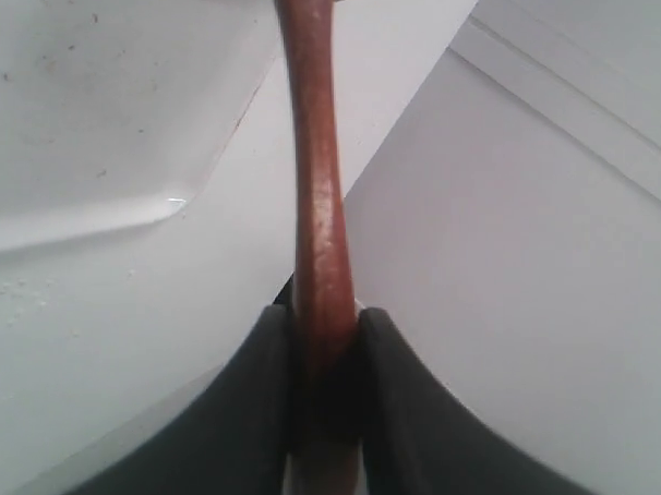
camera to the reddish-brown wooden spoon seen at (315, 196) distance pls
Answer:
107 millimetres
Say the depth of pixel (525, 280).
Answer:
1026 millimetres
From the camera's point of view, which is nearer: pixel (552, 306) or pixel (271, 239)?
Answer:
pixel (271, 239)
Need to know the nearer one: pixel (575, 339) or pixel (383, 447).
Answer:
pixel (383, 447)
